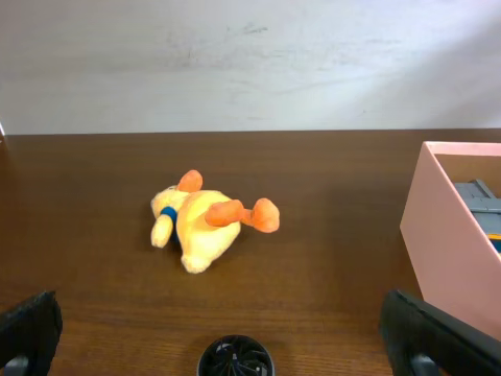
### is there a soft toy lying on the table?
yes, there's a soft toy lying on the table.

### do i go right to grab the container near column 456, row 245? (Y/N)
Y

### Which way should the end effector shift to line up with the plush duck near column 201, row 221, left or right?
left

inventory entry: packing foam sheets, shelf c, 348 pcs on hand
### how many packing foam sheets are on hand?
348 pcs

### how far do I still have to push forward to be even with the container near column 456, row 245
Answer in cm. Roughly is fine. Number only.
12

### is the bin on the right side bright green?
no, the bin on the right is pink.

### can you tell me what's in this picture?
a yellow and orange plush toy lies on a dark wooden table, with a pink bin to the right, a round black object at the front and black gripper fingers at the edges.

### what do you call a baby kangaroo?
a baby kangaroo is called a joey.

